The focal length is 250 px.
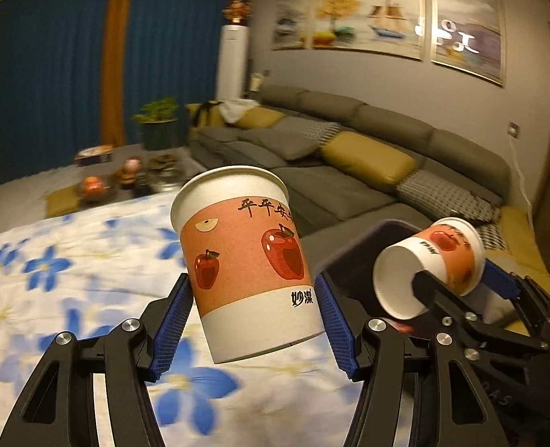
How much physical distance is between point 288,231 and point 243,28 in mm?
3325

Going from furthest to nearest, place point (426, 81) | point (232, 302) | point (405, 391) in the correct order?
point (426, 81), point (405, 391), point (232, 302)

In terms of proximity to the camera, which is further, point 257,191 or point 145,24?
point 145,24

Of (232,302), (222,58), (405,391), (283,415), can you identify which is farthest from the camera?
(222,58)

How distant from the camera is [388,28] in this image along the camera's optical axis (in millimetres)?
1367

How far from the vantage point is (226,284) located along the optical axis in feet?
0.290

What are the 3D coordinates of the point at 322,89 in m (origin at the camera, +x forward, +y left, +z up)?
(2.125, -0.492, 1.304)

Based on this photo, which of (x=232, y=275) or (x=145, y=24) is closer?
(x=232, y=275)

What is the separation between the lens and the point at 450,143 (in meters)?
1.244

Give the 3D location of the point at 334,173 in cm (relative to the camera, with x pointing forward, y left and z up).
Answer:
(157.6, -39.7, 32.7)

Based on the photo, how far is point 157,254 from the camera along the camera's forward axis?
0.325m

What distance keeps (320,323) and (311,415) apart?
0.157m

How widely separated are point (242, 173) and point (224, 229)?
28 millimetres

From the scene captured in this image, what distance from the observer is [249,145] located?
180.5cm

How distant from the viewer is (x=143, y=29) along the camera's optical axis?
6.107 feet

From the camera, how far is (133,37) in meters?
1.849

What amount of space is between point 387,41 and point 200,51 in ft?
7.397

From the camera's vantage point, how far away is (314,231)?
129.0 cm

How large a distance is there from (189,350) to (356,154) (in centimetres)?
157.5

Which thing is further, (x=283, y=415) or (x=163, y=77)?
(x=163, y=77)

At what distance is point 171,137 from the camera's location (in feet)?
3.553

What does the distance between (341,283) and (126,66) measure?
308.5cm

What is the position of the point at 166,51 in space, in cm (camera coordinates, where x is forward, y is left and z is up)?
(220.3, 126.6, 208.9)
